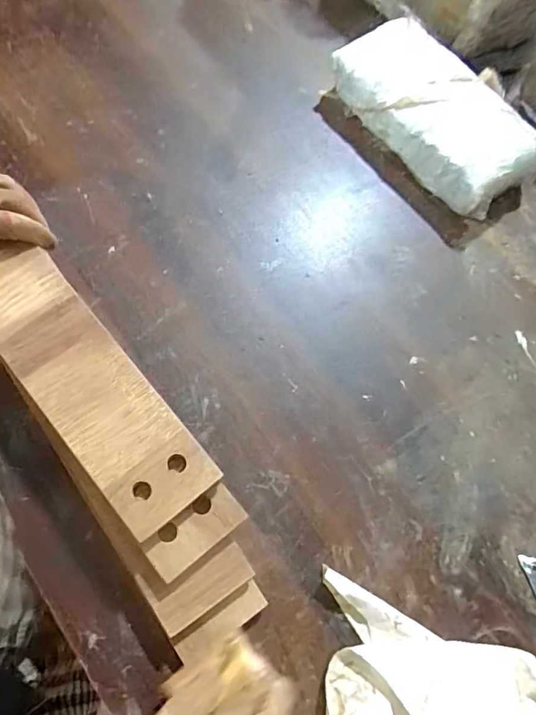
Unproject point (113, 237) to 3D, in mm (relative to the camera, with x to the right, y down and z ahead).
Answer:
(-157, -119, 474)

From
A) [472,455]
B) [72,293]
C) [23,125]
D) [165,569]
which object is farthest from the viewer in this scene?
[23,125]

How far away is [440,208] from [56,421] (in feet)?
1.434

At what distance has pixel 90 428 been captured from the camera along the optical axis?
34.4cm

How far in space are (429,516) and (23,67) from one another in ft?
2.114

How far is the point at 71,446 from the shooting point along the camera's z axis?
1.110 feet

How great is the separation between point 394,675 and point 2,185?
19.47 inches

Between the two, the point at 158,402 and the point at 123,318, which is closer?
the point at 158,402

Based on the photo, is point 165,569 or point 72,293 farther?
point 72,293

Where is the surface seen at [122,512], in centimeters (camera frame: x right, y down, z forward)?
(-10.5, 11.2, 32.5)

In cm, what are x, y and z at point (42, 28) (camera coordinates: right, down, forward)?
(-26.8, -38.5, 56.7)

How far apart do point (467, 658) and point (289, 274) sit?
0.362m

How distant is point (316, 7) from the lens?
62.2cm

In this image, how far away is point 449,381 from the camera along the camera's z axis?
0.464 meters

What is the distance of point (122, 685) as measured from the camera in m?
0.333

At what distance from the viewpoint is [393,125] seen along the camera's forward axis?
0.526 meters

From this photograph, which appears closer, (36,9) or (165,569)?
(165,569)

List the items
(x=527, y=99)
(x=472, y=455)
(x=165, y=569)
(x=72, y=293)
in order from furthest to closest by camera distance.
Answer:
(x=527, y=99), (x=472, y=455), (x=72, y=293), (x=165, y=569)

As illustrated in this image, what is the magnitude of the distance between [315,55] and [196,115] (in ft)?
0.540

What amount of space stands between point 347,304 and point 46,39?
18.70 inches

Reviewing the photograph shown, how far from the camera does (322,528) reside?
39.7 cm

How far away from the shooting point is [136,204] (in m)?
0.493

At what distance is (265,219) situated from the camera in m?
0.505
